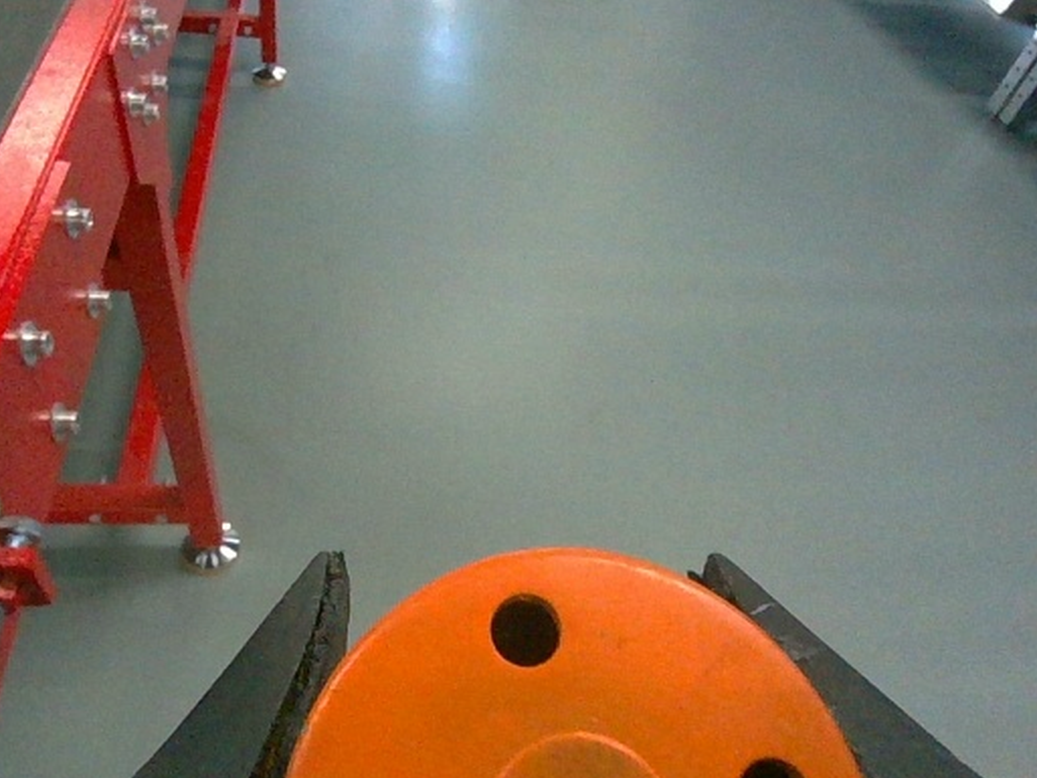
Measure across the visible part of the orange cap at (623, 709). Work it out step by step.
Actual span ≈ 4.2 cm
Opposite edges: (312, 709), (827, 709)
Span in pixels = 827 - 312 = 515 px
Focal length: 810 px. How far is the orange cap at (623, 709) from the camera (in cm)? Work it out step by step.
Depth = focal length · actual span / span in pixels = 810 · 4.2 / 515 = 6.6 cm
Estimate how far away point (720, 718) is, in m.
0.064
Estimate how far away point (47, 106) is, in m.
0.446
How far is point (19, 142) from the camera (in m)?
0.419
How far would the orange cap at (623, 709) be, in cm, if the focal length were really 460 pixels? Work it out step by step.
Depth = focal length · actual span / span in pixels = 460 · 4.2 / 515 = 3.8 cm
